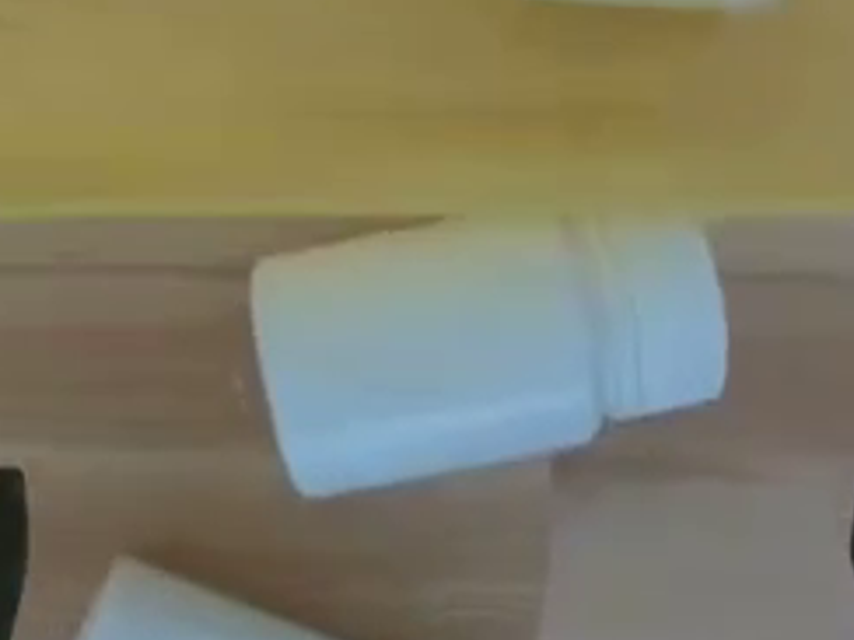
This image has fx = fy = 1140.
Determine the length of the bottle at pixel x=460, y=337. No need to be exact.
My estimate is 7 cm.
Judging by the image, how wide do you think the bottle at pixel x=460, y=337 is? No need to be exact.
About 4 cm, judging by the image.
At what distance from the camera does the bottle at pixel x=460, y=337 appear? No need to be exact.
It's roughly 17 cm from the lens.
